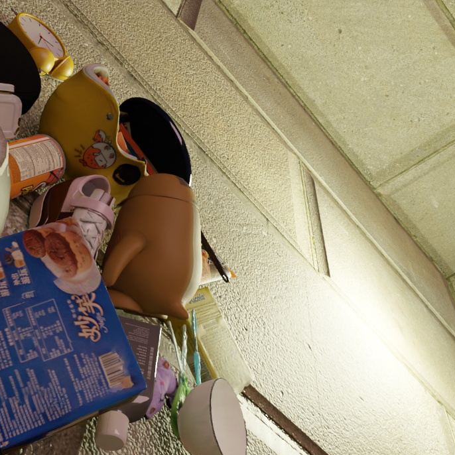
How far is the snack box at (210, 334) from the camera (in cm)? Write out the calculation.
Opposite edges: (191, 299), (240, 393)
Real size ~ 17.1 cm
Size in pixels = sqrt((240 - 191)**2 + (393 - 299)**2) = 106 px
Focal length ~ 610 px
Distance from the camera = focal length * real size / size in pixels = 610 * 17.1 / 106 = 98.4 cm
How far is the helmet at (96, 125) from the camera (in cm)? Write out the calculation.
Opposite edges: (64, 81), (119, 203)
Real size ~ 21.0 cm
Size in pixels = sqrt((119 - 64)**2 + (203 - 81)**2) = 134 px
Distance from the camera = focal length * real size / size in pixels = 610 * 21.0 / 134 = 95.6 cm
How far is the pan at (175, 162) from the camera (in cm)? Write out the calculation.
Opposite edges: (119, 109), (228, 277)
Real size ~ 34.3 cm
Size in pixels = sqrt((228 - 119)**2 + (277 - 109)**2) = 200 px
Distance from the camera = focal length * real size / size in pixels = 610 * 34.3 / 200 = 104.6 cm
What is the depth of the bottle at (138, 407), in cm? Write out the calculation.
Opposite edges: (143, 320), (115, 450)
Real size ~ 16.3 cm
Size in pixels = sqrt((143 - 115)**2 + (450 - 320)**2) = 133 px
Distance from the camera = focal length * real size / size in pixels = 610 * 16.3 / 133 = 74.8 cm
